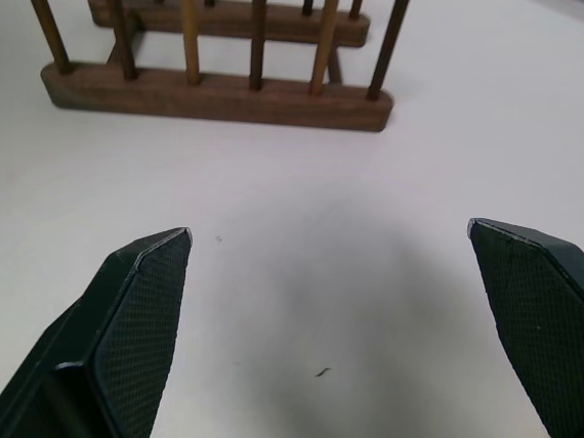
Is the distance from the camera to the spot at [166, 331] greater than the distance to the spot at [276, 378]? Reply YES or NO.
NO
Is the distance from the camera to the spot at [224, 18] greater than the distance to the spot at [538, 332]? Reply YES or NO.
YES
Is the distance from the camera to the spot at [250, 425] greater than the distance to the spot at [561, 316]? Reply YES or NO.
YES
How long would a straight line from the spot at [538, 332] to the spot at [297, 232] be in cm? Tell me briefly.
Roughly 12.5 cm.
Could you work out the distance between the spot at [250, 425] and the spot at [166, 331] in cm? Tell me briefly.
7.4 cm
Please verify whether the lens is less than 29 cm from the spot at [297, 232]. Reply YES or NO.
YES
